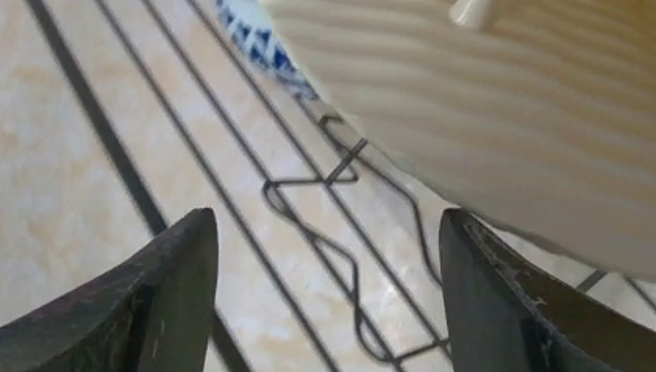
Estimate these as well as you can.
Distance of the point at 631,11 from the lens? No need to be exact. The depth is 0.17 m.
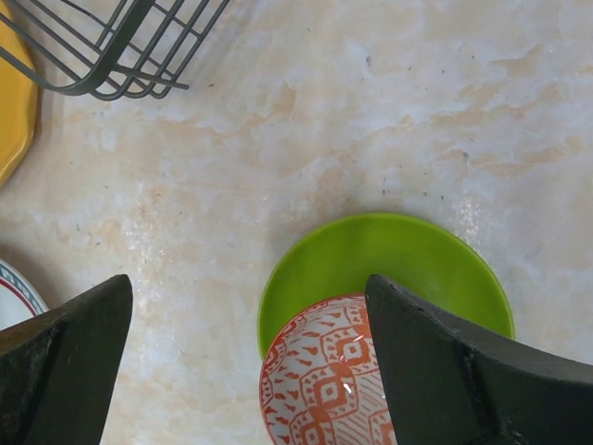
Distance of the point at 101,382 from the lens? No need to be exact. The depth is 0.11 m.
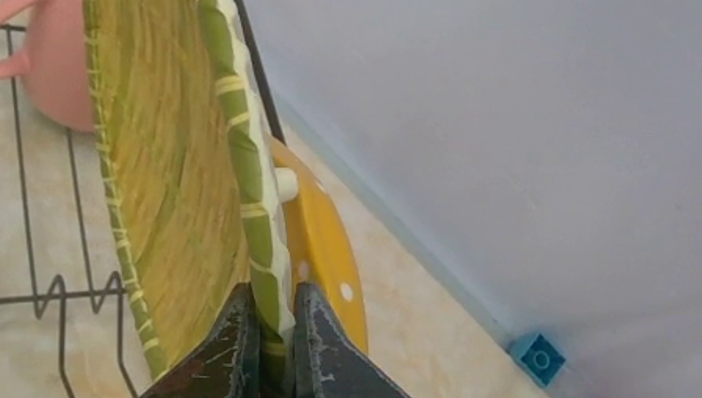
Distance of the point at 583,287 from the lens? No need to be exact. The depth is 0.52 m.
